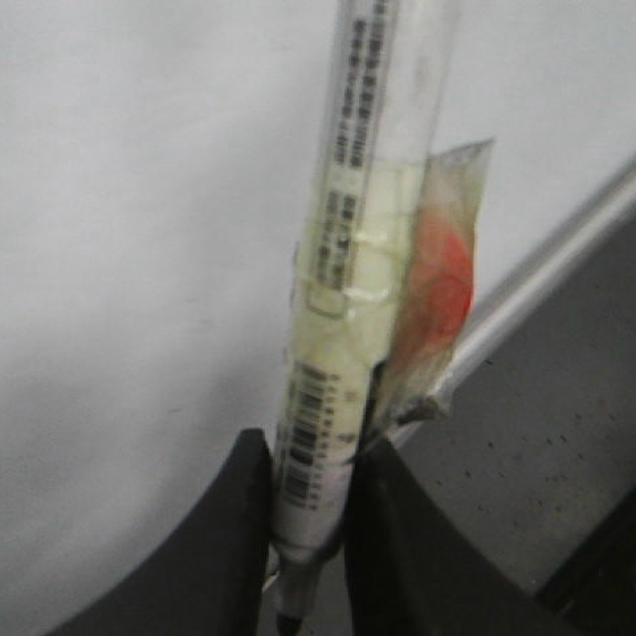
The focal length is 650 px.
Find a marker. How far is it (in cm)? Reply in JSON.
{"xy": [394, 45], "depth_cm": 7.5}
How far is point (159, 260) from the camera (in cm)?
16.3
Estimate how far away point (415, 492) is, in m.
0.091
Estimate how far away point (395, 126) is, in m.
0.078
